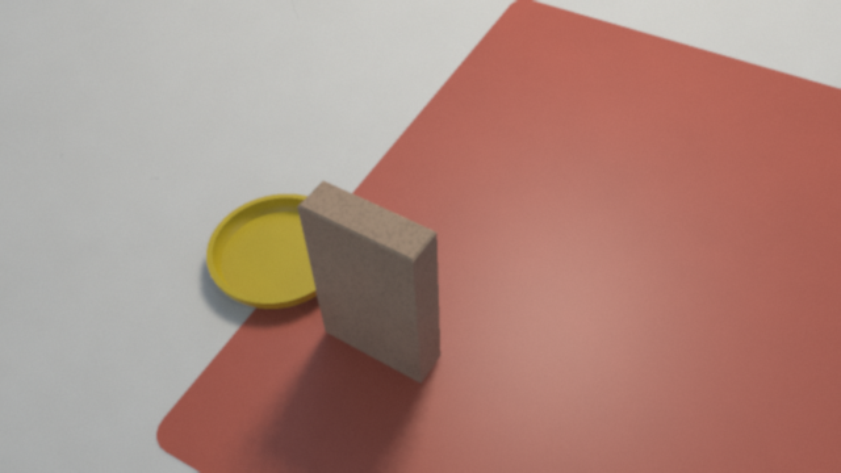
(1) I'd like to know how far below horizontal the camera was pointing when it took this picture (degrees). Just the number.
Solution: 50
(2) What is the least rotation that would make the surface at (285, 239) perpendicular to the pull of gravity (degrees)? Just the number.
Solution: 0
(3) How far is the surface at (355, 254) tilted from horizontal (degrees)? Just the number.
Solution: 90
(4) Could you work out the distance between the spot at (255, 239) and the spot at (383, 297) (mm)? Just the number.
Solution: 106
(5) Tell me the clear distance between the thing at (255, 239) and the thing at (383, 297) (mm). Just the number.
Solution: 10
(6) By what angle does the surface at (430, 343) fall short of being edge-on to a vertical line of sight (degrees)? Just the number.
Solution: 0
